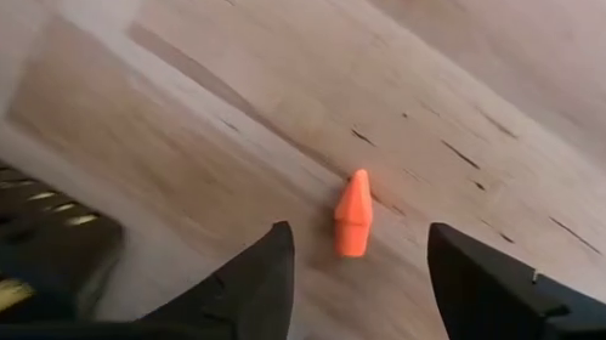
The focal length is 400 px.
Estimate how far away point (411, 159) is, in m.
0.120
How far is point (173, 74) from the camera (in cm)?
11.7
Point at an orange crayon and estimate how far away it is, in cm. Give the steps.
Pixel: (354, 214)
Endpoints: (353, 176), (353, 256)
Apparent size = 256 - 176 = 80 px
Physical size ≈ 2.5 cm
Depth = focal length · physical size / apparent size = 400 · 2.5 / 80 = 12.5 cm
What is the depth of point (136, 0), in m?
0.113
